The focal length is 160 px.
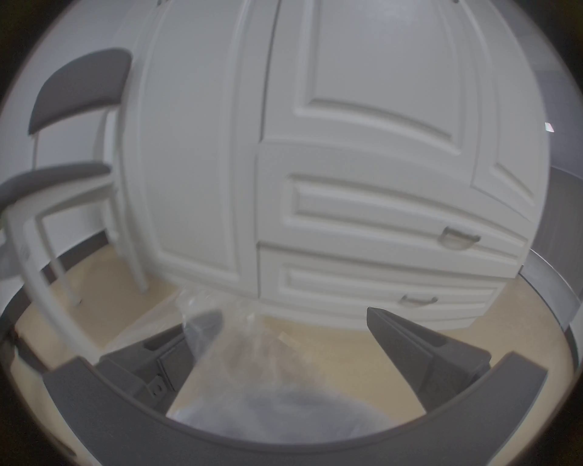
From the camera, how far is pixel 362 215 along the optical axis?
23.9cm

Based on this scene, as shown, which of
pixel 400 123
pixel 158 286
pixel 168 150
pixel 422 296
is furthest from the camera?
pixel 158 286

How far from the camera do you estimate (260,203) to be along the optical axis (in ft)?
0.87

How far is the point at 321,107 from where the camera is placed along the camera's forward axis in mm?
197

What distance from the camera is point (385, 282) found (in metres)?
0.30

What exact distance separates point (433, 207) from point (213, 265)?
486 mm

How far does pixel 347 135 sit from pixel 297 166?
0.09m

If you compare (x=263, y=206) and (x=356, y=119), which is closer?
(x=356, y=119)

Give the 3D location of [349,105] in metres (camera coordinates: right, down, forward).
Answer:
(0.088, -0.193, 0.188)

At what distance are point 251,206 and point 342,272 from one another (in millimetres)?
221

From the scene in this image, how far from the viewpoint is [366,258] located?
0.888 ft

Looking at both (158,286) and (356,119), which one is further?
(158,286)

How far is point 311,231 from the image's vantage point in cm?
26.8

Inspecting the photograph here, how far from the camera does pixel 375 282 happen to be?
308mm

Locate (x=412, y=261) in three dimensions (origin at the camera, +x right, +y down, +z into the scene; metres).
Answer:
(0.232, 0.053, 0.253)

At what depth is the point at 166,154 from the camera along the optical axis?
0.27 metres

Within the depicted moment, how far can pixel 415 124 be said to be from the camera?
0.578 ft

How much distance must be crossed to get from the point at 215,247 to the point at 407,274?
0.43 m

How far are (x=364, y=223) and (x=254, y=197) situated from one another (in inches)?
7.62

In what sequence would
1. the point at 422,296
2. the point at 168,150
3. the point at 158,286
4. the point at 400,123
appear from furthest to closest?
the point at 158,286
the point at 422,296
the point at 168,150
the point at 400,123

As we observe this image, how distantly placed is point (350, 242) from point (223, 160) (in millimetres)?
267

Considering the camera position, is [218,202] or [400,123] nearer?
[400,123]

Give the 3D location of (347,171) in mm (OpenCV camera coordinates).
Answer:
(83, -92, 218)
